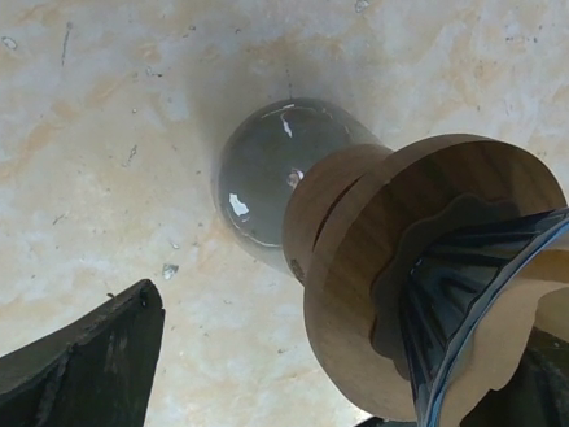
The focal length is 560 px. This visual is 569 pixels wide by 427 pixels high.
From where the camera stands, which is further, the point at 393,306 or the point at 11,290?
the point at 11,290

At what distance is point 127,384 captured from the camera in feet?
0.389

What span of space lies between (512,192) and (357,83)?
149mm

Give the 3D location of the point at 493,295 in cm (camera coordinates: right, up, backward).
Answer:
(4.3, -1.7, -11.4)

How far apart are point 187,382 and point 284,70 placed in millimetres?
182

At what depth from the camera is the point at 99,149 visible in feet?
0.871

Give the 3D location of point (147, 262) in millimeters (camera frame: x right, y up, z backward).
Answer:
(-71, -26, -291)

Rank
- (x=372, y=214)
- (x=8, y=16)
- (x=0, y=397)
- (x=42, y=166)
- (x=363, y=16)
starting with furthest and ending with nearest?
(x=363, y=16) → (x=42, y=166) → (x=8, y=16) → (x=372, y=214) → (x=0, y=397)

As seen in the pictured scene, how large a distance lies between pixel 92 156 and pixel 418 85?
0.180 meters

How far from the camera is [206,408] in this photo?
0.334 meters

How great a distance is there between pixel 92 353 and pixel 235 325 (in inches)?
8.93

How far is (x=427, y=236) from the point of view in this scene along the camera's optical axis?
0.165m

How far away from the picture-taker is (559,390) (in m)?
0.080

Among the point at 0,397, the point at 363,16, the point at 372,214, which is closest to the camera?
the point at 0,397

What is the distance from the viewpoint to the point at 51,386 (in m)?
0.084

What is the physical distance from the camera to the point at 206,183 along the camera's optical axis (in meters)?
0.290

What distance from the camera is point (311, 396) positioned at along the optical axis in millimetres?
361

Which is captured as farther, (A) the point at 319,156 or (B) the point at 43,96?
(A) the point at 319,156

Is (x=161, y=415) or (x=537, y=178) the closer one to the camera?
(x=537, y=178)

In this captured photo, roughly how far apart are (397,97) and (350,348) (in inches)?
7.22

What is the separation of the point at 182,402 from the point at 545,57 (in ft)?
0.999

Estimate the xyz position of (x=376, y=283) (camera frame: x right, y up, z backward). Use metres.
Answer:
(0.027, -0.021, -0.166)

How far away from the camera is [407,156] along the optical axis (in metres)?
0.167
